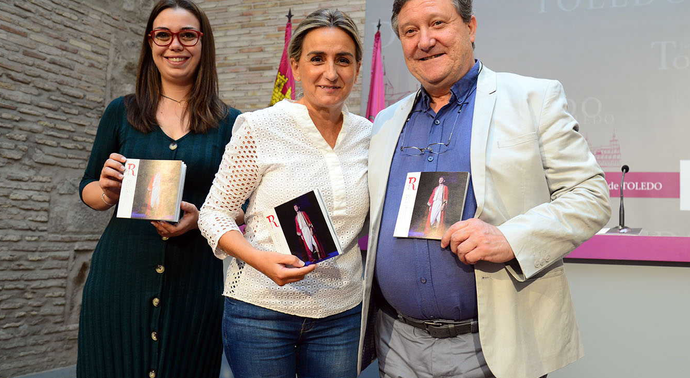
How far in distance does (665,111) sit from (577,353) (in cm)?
413

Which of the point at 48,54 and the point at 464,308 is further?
the point at 48,54

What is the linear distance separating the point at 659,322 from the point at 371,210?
1298mm

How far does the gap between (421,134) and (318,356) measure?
0.71m

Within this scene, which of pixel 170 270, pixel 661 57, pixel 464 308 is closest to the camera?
pixel 464 308

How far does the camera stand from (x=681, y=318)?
6.70 ft

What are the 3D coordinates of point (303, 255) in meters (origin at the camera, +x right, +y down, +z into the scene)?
(-0.10, 0.17, 1.42)

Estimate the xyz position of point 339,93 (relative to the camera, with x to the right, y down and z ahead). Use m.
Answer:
(-0.01, -0.28, 1.62)

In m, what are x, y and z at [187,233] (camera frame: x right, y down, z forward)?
(-0.54, 0.15, 1.91)

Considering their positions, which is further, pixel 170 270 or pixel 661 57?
pixel 661 57

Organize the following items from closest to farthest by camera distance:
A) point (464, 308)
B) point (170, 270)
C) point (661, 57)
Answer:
point (464, 308), point (170, 270), point (661, 57)

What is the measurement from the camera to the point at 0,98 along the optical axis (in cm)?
460

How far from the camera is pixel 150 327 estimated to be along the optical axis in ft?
5.98

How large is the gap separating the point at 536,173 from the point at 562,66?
13.5ft

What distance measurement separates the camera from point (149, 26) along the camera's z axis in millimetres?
1982

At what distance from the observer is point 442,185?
1381 millimetres

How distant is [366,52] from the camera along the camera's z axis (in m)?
5.89

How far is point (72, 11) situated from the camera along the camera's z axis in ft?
17.1

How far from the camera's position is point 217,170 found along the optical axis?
77.3 inches

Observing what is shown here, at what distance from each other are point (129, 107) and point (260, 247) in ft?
2.66

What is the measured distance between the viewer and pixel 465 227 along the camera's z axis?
4.30 feet

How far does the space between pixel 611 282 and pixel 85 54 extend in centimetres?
501
